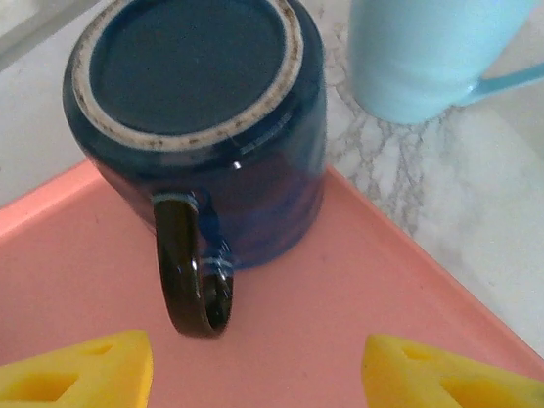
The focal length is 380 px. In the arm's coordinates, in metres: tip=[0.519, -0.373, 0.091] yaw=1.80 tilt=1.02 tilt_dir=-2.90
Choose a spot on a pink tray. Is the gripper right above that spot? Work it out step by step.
Pink tray: pixel (56, 271)
Spot straight below the gripper: (259, 387)
Offset right in the image ≈ -0.096 m
Offset up in the image ≈ 0.049 m
Image right, in the arm's axes = (cos(yaw), sin(yaw)) = (cos(1.80), sin(1.80)) = (-0.227, 0.974)
Image up, in the arm's axes = (-sin(yaw), cos(yaw)) = (-0.974, -0.227)
Move = offset right × image right + offset up × image up = -0.096 × (-0.227, 0.974) + 0.049 × (-0.974, -0.227) = (-0.026, -0.105) m
New position = tip + move = (0.519, -0.373) + (-0.026, -0.105) = (0.493, -0.478) m
Length of the move = √((-0.026)² + (-0.105)²) = 0.108 m
Lined up (within 0.02 m)? 0.108 ≥ 0.02, so no
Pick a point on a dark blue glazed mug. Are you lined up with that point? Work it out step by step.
Dark blue glazed mug: pixel (195, 97)
Spot straight below the gripper: (259, 387)
Offset right in the image ≈ -0.019 m
Offset up in the image ≈ 0.065 m
Image right, in the arm's axes = (cos(yaw), sin(yaw)) = (cos(1.80), sin(1.80)) = (-0.227, 0.974)
Image up, in the arm's axes = (-sin(yaw), cos(yaw)) = (-0.974, -0.227)
Move = offset right × image right + offset up × image up = -0.019 × (-0.227, 0.974) + 0.065 × (-0.974, -0.227) = (-0.059, -0.033) m
New position = tip + move = (0.519, -0.373) + (-0.059, -0.033) = (0.460, -0.406) m
Length of the move = √((-0.059)² + (-0.033)²) = 0.068 m
Lined up (within 0.02 m)? 0.068 ≥ 0.02, so no
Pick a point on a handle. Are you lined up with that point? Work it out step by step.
Handle: pixel (198, 286)
Spot straight below the gripper: (259, 387)
Offset right in the image ≈ -0.019 m
Offset up in the image ≈ 0.023 m
Image right, in the arm's axes = (cos(yaw), sin(yaw)) = (cos(1.80), sin(1.80)) = (-0.227, 0.974)
Image up, in the arm's axes = (-sin(yaw), cos(yaw)) = (-0.974, -0.227)
Move = offset right × image right + offset up × image up = -0.019 × (-0.227, 0.974) + 0.023 × (-0.974, -0.227) = (-0.018, -0.024) m
New position = tip + move = (0.519, -0.373) + (-0.018, -0.024) = (0.501, -0.397) m
Length of the move = √((-0.018)² + (-0.024)²) = 0.030 m
Lined up (within 0.02 m)? 0.030 ≥ 0.02, so no
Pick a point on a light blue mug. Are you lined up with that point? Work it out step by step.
Light blue mug: pixel (422, 54)
Spot straight below the gripper: (259, 387)
Offset right in the image ≈ 0.073 m
Offset up in the image ≈ 0.136 m
Image right, in the arm's axes = (cos(yaw), sin(yaw)) = (cos(1.80), sin(1.80)) = (-0.227, 0.974)
Image up, in the arm's axes = (-sin(yaw), cos(yaw)) = (-0.974, -0.227)
Move = offset right × image right + offset up × image up = 0.073 × (-0.227, 0.974) + 0.136 × (-0.974, -0.227) = (-0.149, 0.040) m
New position = tip + move = (0.519, -0.373) + (-0.149, 0.040) = (0.370, -0.333) m
Length of the move = √((-0.149)² + 0.040²) = 0.154 m
Lined up (within 0.02 m)? 0.154 ≥ 0.02, so no
